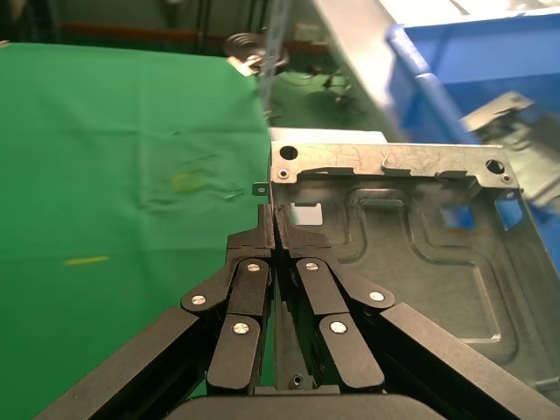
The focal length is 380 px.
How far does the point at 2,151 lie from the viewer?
56.9 cm

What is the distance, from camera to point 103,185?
583 mm

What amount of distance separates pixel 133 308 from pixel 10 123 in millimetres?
401

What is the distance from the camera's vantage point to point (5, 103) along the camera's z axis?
63.4 cm

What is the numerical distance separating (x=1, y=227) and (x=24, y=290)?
10.7cm

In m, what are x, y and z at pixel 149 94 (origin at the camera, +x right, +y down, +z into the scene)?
(-0.264, -0.233, 0.751)

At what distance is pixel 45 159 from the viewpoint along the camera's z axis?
1.911ft

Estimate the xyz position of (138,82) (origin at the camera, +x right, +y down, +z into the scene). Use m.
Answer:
(-0.291, -0.262, 0.766)

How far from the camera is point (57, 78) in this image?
707 millimetres

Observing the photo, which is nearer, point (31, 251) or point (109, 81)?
point (31, 251)

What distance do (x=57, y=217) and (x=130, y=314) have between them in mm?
187

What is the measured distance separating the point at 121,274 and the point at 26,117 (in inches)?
13.96

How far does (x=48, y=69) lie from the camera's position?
718 mm

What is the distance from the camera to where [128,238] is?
1.765 ft

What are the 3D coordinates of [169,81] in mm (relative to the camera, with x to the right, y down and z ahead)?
(-235, -271, 793)

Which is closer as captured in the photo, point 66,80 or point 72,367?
point 72,367

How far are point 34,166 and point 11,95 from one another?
0.608 feet

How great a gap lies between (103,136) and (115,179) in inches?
4.09

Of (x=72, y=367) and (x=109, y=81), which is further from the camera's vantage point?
(x=109, y=81)

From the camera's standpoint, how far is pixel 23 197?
20.87 inches

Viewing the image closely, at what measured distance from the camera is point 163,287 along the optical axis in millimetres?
506
